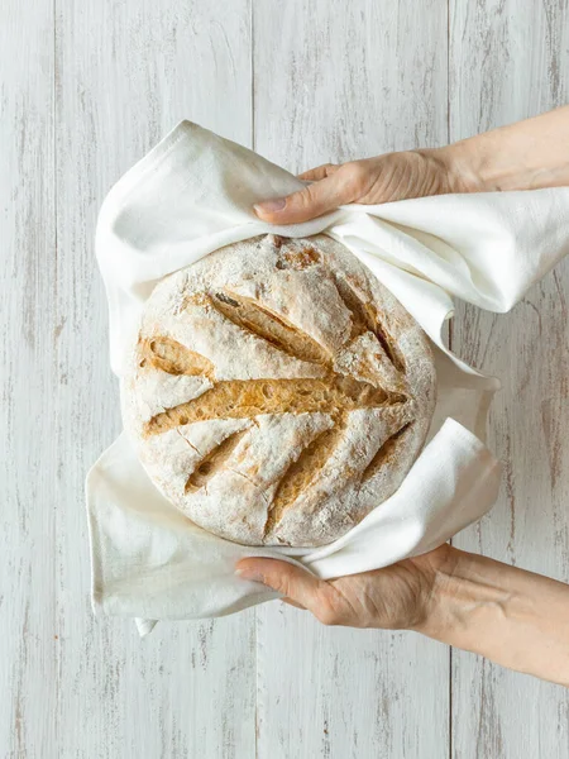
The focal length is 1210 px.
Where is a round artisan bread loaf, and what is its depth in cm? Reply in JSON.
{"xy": [278, 392], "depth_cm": 83.0}
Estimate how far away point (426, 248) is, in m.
0.873
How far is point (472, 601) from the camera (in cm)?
93.5
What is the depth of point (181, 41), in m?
1.044
